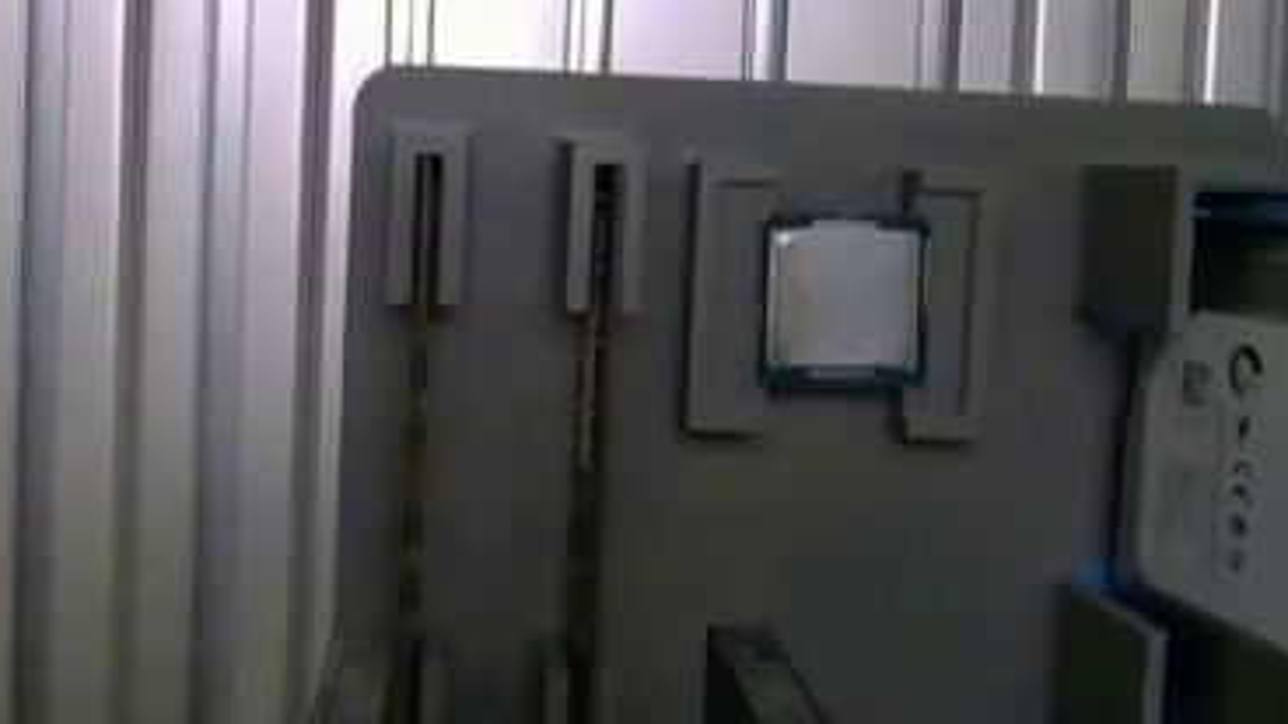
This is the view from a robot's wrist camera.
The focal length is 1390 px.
Query: Counting sideways only, which of the ram or the processor chip at x=845, y=299 sits farther from the right side of the frame?
Result: The ram.
Query: To bring the ram toward the processor chip at x=845, y=299, should the gripper drag it rightward in the image?
Result: Yes.
Query: Trimming the picture strip by strip from its bottom, does the ram survive longer than the processor chip at x=845, y=299?
Result: No.
Query: If the camera turned away from the gray holder at x=911, y=571 by mistake, from which edge of the view would the gray holder at x=911, y=571 leave, left or right?
Result: Right.
